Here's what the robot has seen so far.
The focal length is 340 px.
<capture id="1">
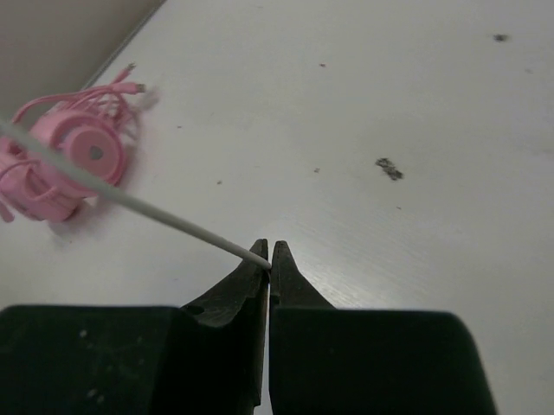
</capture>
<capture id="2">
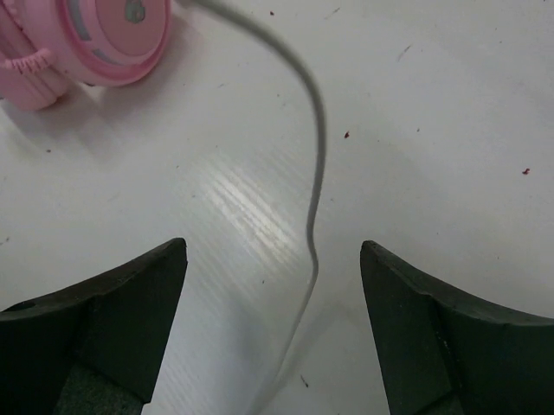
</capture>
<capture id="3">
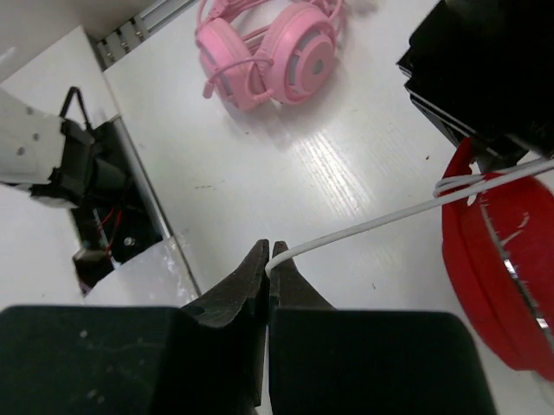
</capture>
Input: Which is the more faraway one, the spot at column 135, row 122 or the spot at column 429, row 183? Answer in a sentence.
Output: Comparing the spot at column 135, row 122 with the spot at column 429, row 183, the object at greater depth is the spot at column 135, row 122.
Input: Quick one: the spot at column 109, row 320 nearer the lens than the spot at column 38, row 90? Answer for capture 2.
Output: Yes
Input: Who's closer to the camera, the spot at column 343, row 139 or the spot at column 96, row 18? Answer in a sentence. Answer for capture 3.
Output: Looking at the spot at column 343, row 139 and the spot at column 96, row 18, the camera sits closer to the spot at column 343, row 139.
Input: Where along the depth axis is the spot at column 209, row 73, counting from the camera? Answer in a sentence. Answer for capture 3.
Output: Measured from the camera, the spot at column 209, row 73 is 36.7cm away.
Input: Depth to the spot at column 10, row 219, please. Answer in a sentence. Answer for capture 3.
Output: The range from the camera to the spot at column 10, row 219 is 50.5cm.
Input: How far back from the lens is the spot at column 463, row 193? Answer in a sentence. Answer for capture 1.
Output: The camera depth at the spot at column 463, row 193 is 26.6cm.
